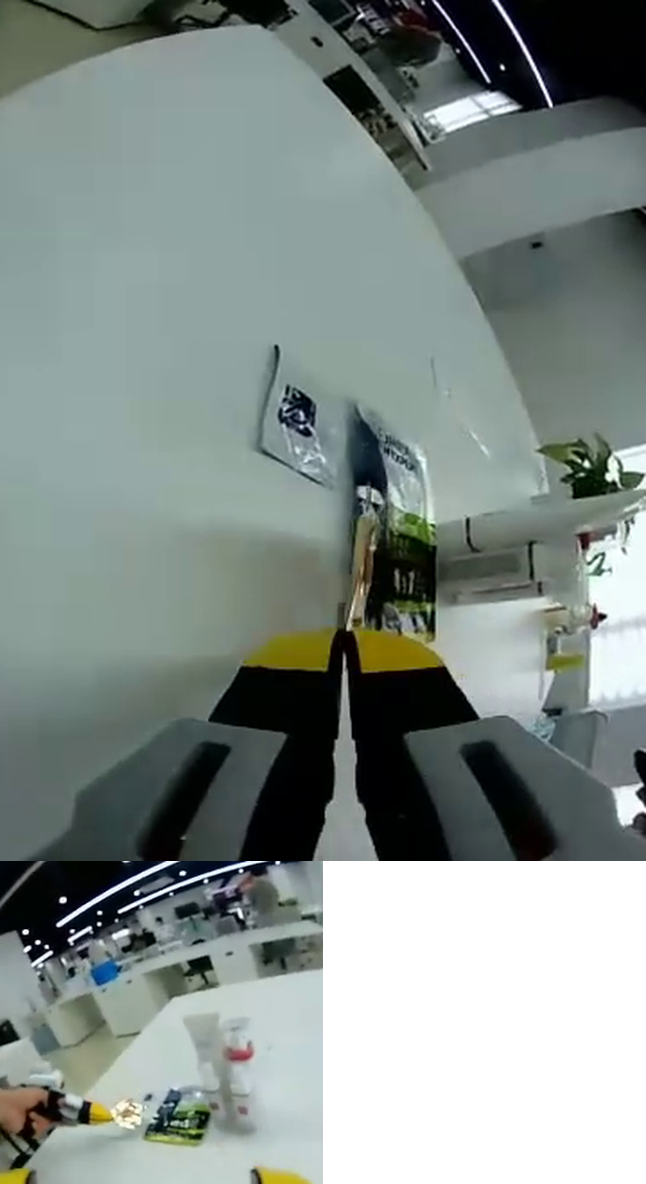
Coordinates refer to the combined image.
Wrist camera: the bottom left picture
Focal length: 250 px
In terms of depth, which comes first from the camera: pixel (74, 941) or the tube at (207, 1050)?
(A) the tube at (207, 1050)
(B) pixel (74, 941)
A
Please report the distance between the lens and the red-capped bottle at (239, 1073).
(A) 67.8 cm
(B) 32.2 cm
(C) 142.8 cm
B
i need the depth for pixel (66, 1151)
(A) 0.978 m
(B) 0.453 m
B
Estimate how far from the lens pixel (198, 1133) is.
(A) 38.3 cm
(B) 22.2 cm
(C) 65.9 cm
A
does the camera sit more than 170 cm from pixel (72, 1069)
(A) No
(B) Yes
B
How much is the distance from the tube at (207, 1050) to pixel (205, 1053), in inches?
0.2 in
